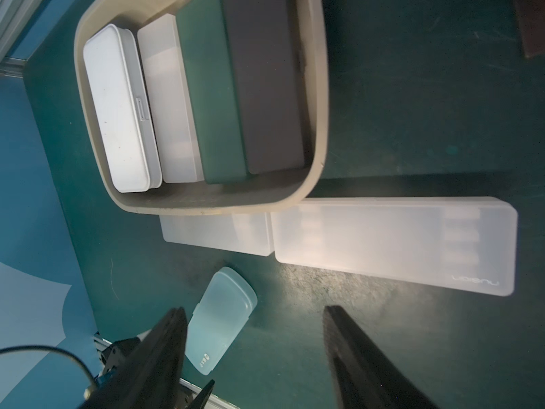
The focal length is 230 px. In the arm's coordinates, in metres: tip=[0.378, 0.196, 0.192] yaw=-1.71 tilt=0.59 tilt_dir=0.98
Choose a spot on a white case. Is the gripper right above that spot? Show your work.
White case: at (111, 60)
Where the gripper would land: (335, 222)
Gap right in the picture ≈ -0.275 m
Gap up in the picture ≈ 0.164 m
Picture right, in the arm's axes = (cos(yaw), sin(yaw)) = (cos(-1.71), sin(-1.71)) = (-0.139, -0.990)
Picture up, in the arm's axes = (-sin(yaw), cos(yaw)) = (0.990, -0.139)
Move = gap right × picture right + gap up × picture up = -0.275 × (-0.139, -0.990) + 0.164 × (0.990, -0.139) = (0.201, 0.249) m
Target = tip + move = (0.378, 0.196) + (0.201, 0.249) = (0.579, 0.445) m
Length of the move = √(0.201² + 0.249²) = 0.320 m
Lined up (within 0.02 m)? 0.320 ≥ 0.02, so no
